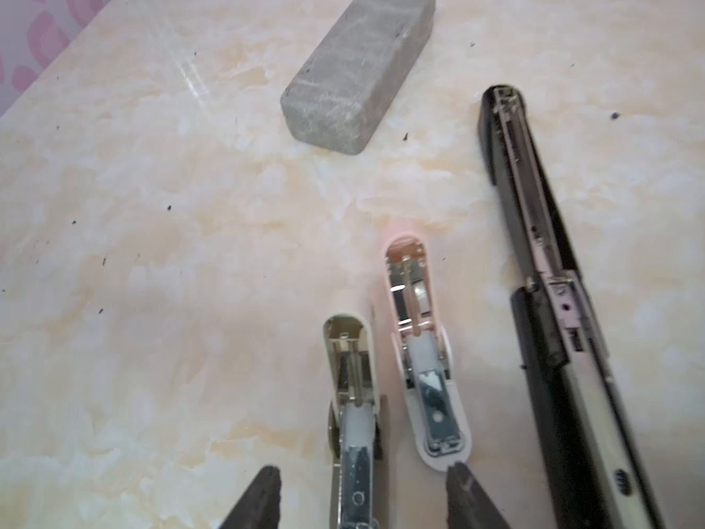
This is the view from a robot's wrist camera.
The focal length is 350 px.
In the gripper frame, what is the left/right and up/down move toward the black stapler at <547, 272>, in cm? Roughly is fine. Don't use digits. ten centimetres to the right, then one centimetre up
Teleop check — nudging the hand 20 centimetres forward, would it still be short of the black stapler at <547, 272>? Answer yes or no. no
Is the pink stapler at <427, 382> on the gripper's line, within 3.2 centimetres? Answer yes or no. no
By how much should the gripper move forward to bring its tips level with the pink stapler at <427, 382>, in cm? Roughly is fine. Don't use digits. seven centimetres
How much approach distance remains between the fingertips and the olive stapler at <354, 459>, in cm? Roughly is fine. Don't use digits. five centimetres
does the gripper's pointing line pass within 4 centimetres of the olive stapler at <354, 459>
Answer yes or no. no
